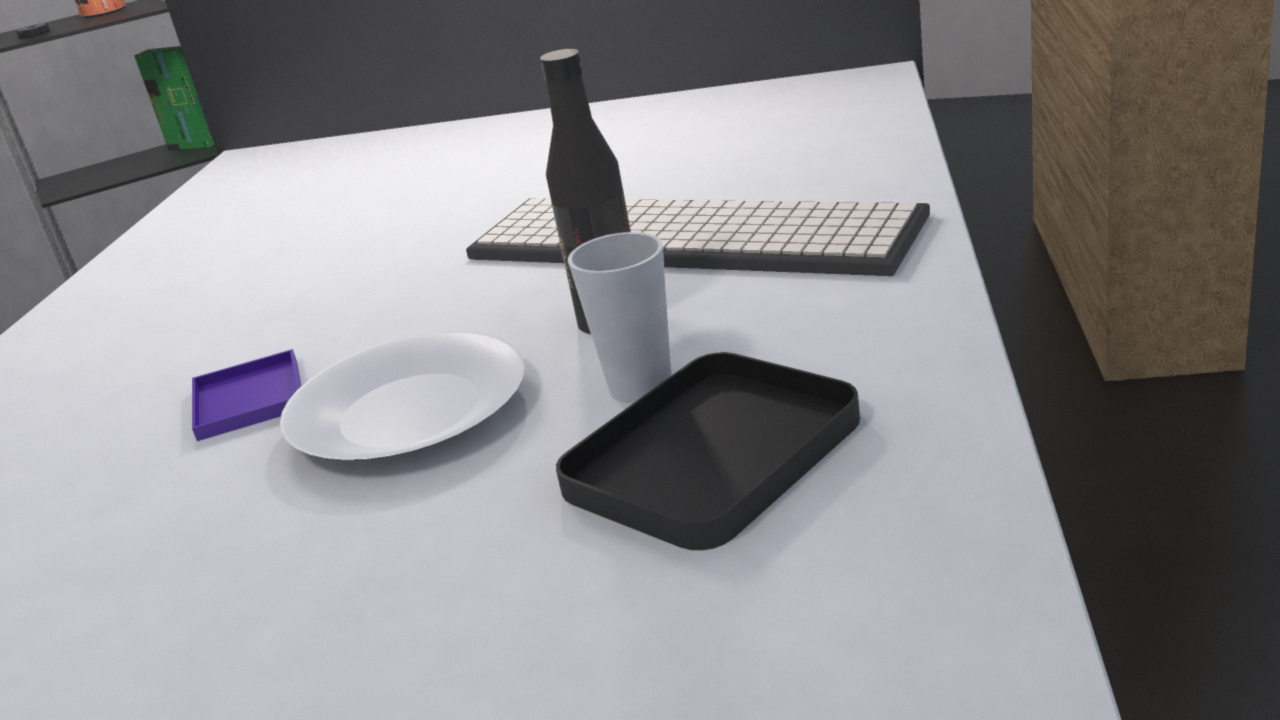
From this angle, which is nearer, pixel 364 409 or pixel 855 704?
pixel 855 704

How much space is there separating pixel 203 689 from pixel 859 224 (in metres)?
0.674

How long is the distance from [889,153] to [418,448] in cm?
66.2

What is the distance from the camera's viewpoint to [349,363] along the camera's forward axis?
101.0 centimetres

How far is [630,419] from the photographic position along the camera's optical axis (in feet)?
2.846

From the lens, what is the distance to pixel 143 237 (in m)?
1.454

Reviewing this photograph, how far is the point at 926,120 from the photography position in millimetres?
1359

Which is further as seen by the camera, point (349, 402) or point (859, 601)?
point (349, 402)

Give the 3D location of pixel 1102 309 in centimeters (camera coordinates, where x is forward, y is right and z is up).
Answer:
(230.3, 87.9, 9.6)

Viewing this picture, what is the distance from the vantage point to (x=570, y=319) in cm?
105.8

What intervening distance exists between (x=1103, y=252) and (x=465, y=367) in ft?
5.309

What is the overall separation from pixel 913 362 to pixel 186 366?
2.133 ft

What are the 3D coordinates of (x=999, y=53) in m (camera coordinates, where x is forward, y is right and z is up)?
(3.869, 1.148, 0.978)

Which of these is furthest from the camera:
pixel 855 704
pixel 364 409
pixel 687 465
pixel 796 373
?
pixel 364 409

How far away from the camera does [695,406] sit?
0.887 m

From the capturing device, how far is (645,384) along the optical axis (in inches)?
35.55

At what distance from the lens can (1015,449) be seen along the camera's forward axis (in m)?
0.779
